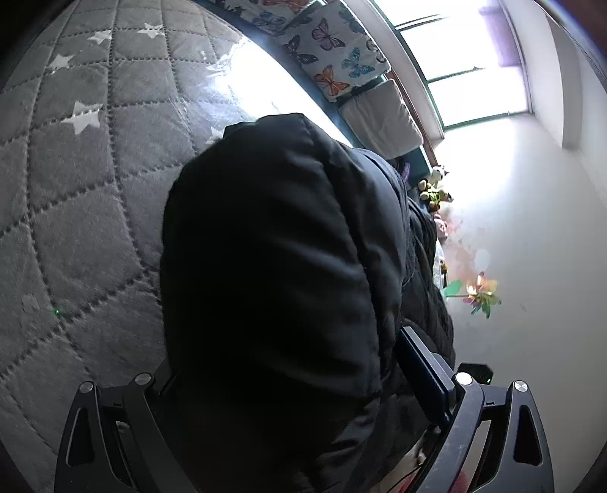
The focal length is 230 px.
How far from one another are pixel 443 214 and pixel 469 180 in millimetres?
541

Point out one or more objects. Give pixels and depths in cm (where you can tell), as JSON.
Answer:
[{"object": "white pillow", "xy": [379, 118], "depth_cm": 134.4}, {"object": "bright window", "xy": [467, 68]}, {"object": "paper flower", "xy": [478, 296], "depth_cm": 140.4}, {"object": "black quilted puffer jacket", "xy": [273, 266]}]

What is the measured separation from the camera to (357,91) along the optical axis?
4.075 feet

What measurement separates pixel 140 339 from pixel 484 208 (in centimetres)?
247.1

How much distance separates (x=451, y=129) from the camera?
87.49 inches

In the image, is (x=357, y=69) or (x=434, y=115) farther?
(x=434, y=115)

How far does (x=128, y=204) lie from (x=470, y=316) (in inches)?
82.06

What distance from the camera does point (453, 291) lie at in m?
1.59

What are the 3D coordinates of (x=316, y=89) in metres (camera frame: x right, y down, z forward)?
(0.080, -1.041, 1.112)

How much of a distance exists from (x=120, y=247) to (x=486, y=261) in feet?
7.13

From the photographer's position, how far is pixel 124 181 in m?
0.15

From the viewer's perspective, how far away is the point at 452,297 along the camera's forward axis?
166.1 centimetres

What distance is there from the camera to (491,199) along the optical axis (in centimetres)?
165.9

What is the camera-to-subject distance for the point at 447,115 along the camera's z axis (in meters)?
2.07

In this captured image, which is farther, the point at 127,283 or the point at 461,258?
the point at 461,258

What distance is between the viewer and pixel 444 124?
220.1 centimetres

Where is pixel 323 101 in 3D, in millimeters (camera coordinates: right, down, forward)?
(118, -966, 1143)

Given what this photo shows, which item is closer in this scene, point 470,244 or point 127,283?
point 127,283
